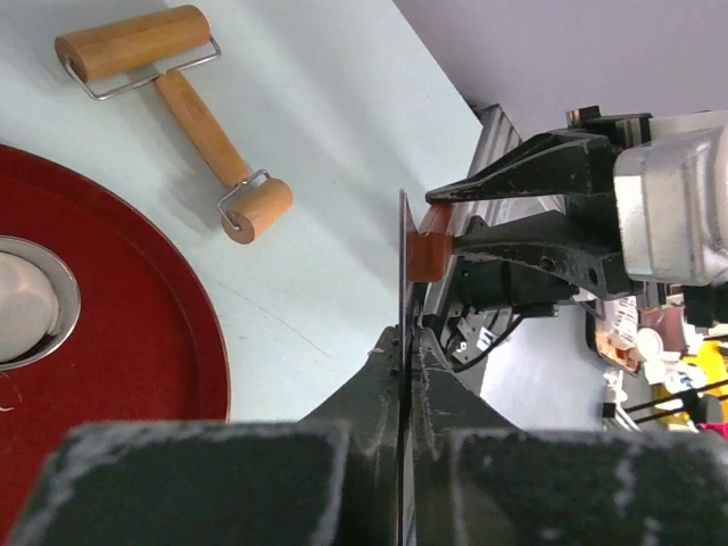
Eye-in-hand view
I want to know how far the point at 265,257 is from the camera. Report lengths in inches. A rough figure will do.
17 inches.
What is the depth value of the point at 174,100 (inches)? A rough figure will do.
It's roughly 15 inches from the lens.
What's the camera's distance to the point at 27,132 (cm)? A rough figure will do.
It's 33 centimetres away.
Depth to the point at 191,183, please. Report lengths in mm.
Roughly 394 millimetres from the viewpoint.
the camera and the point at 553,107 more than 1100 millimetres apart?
nope
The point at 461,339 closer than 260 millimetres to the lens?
nope
